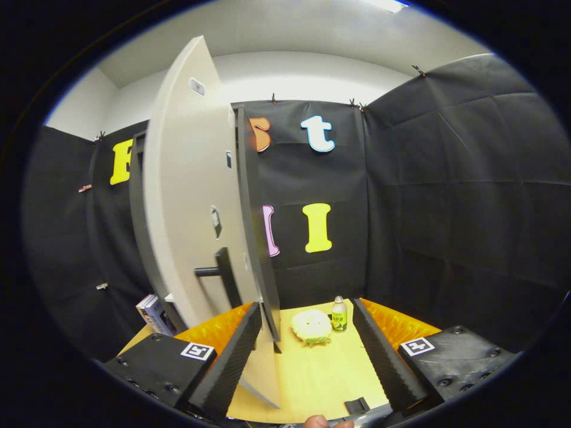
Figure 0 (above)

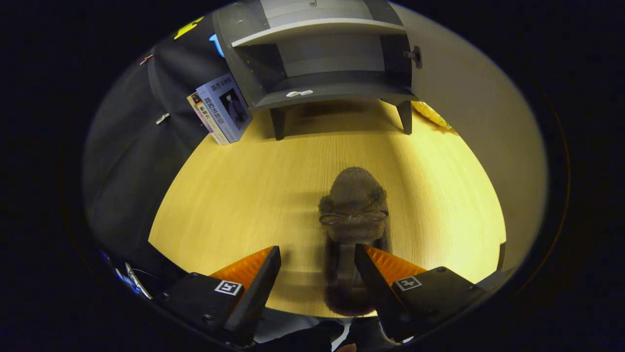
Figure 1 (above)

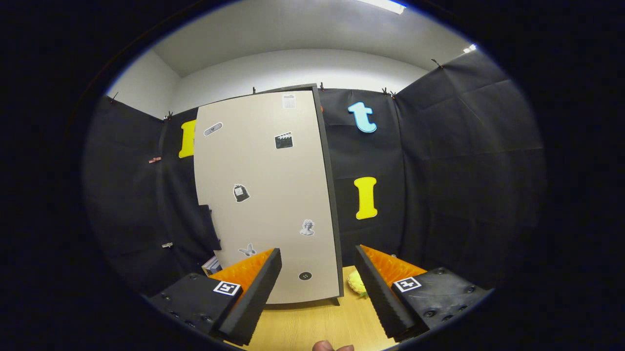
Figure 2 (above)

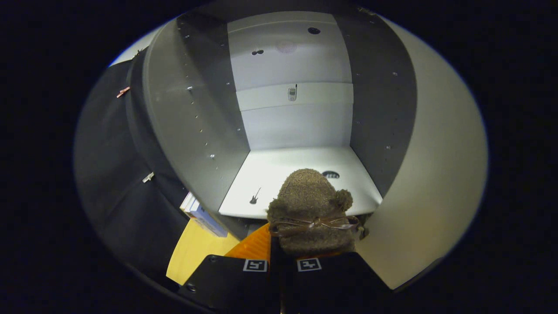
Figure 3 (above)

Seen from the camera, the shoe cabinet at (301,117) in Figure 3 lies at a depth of 405 millimetres.
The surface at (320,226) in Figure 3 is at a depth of 96 millimetres.
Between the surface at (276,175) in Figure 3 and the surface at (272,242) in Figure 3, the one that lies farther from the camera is the surface at (276,175) in Figure 3.
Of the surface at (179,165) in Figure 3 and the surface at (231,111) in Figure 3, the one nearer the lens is the surface at (179,165) in Figure 3.
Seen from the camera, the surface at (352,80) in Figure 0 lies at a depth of 1100 millimetres.
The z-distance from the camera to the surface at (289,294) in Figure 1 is 182 millimetres.
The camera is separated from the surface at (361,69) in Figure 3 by 236 millimetres.
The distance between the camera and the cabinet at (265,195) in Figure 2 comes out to 365 millimetres.
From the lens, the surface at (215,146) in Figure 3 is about 283 millimetres away.
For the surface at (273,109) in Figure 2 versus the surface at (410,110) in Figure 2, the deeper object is the surface at (410,110) in Figure 2.
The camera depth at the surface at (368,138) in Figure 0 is 1087 millimetres.
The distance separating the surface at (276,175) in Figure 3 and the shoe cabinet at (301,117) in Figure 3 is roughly 210 millimetres.
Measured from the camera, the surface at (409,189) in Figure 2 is 1017 millimetres away.
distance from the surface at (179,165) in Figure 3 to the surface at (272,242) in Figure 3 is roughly 187 millimetres
